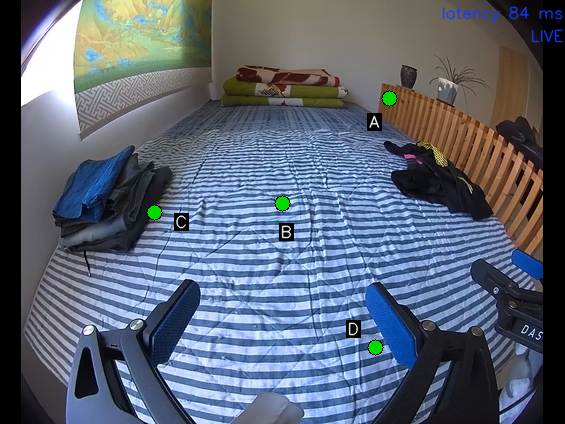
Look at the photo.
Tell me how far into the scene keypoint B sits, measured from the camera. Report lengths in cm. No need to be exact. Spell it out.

forty-one centimetres

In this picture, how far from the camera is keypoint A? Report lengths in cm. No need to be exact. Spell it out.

one hundred six centimetres

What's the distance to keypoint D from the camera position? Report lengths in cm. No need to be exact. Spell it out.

twenty centimetres

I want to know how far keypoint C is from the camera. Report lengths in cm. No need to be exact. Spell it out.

thirty-nine centimetres

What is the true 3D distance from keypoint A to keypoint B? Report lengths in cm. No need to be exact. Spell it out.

one hundred twenty-nine centimetres

